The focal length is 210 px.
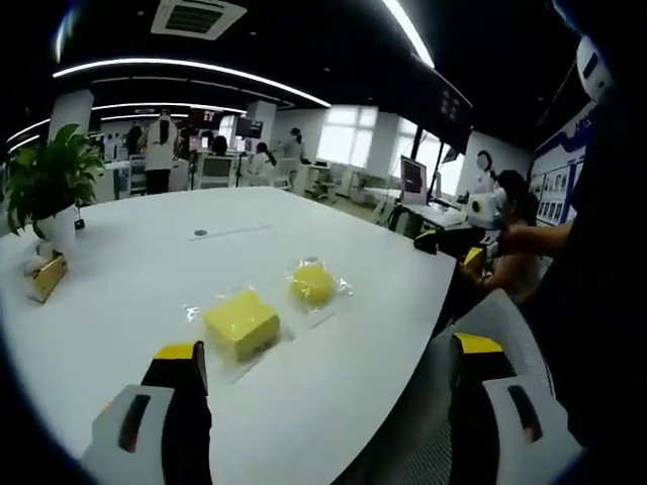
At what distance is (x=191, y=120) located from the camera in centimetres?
232.9

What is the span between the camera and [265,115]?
5530 mm

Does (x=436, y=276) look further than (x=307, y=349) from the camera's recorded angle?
Yes

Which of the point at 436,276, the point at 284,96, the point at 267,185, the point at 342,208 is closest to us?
the point at 436,276

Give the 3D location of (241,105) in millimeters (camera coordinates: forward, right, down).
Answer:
(5436, -2763, -4401)

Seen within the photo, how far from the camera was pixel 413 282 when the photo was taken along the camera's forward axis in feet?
1.705

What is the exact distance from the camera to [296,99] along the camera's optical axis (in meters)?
5.313

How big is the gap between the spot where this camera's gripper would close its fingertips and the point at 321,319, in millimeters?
229

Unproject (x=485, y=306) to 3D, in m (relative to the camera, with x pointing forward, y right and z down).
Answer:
(0.255, 0.247, 0.100)

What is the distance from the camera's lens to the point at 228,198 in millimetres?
902

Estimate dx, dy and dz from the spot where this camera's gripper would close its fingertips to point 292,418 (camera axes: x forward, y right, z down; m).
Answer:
(0.048, -0.035, 0.142)

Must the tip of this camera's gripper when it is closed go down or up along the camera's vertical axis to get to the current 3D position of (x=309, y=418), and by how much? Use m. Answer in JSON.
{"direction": "down", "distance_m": 0.144}

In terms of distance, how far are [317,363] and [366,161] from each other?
5.294m

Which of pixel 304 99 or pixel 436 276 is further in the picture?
pixel 304 99

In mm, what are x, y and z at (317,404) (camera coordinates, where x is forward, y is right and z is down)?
(197, -11, 188)

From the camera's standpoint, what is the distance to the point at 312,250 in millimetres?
580

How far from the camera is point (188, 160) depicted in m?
2.588

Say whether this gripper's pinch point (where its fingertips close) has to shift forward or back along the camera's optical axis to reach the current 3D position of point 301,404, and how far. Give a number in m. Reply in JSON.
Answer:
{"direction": "forward", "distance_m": 0.068}

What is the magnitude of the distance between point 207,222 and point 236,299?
43.2 centimetres

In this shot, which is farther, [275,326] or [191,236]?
[191,236]

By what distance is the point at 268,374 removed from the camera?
22.3 cm

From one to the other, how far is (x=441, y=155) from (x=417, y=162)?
862 millimetres

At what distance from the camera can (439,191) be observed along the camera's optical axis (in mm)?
1759

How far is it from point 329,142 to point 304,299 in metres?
5.753

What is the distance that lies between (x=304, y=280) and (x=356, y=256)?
26.5 centimetres

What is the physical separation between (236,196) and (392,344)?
93.6 centimetres

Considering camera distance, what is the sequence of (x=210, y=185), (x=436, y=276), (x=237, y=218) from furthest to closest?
1. (x=210, y=185)
2. (x=237, y=218)
3. (x=436, y=276)
